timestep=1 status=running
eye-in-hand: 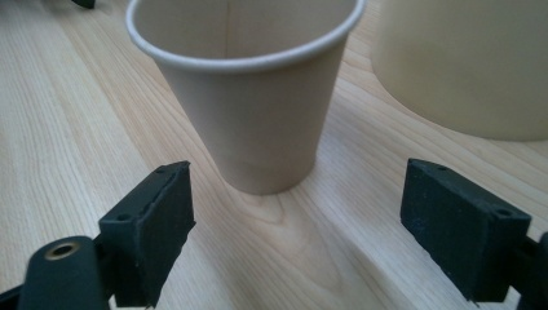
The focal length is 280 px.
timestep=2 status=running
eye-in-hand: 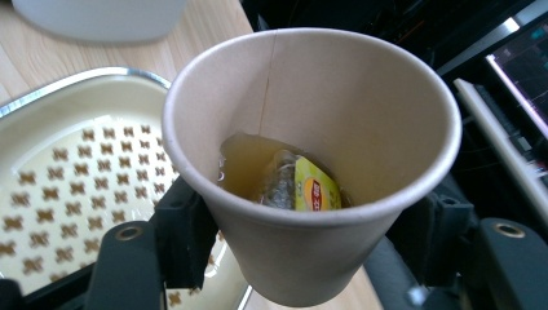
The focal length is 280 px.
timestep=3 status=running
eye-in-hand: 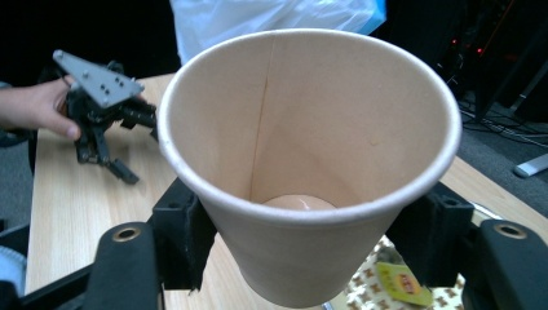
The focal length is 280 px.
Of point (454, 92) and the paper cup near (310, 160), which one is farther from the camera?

point (454, 92)

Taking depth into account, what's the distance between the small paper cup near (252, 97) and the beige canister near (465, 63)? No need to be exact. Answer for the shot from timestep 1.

11 cm

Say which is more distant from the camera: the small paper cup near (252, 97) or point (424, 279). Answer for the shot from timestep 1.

point (424, 279)

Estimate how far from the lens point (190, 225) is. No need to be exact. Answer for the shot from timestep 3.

7 cm

